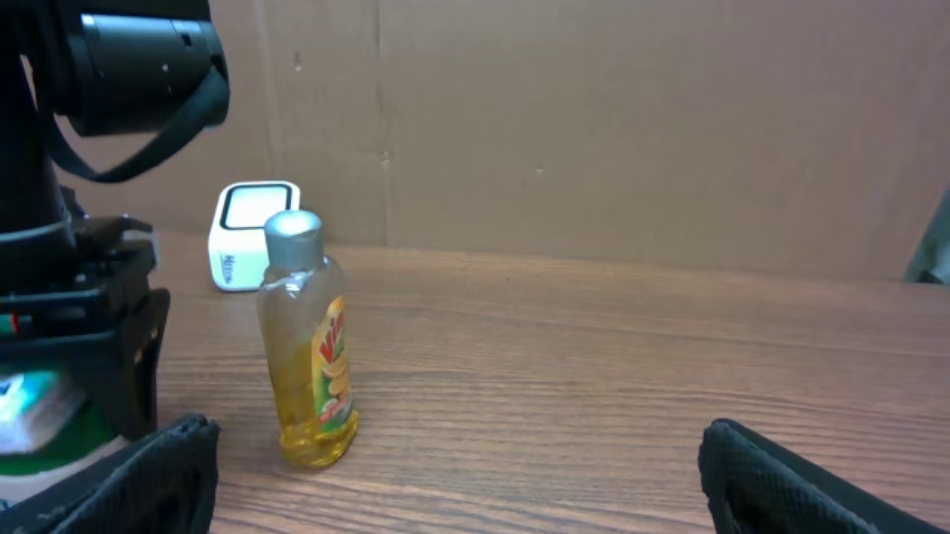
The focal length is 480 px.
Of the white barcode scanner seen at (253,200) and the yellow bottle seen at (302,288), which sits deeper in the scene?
the white barcode scanner
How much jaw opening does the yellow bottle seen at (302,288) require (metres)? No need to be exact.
0.05 metres
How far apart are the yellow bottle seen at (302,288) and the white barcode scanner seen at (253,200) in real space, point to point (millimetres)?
327 millimetres
